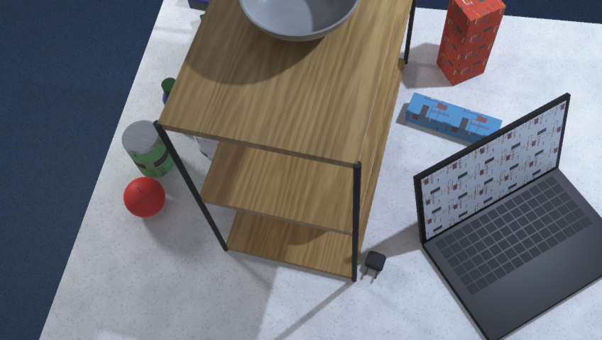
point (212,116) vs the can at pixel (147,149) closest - point (212,116)
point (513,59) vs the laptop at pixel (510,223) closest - the laptop at pixel (510,223)
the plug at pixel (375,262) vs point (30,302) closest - the plug at pixel (375,262)
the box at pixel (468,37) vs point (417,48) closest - the box at pixel (468,37)
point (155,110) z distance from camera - 128 centimeters
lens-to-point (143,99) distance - 129 centimeters
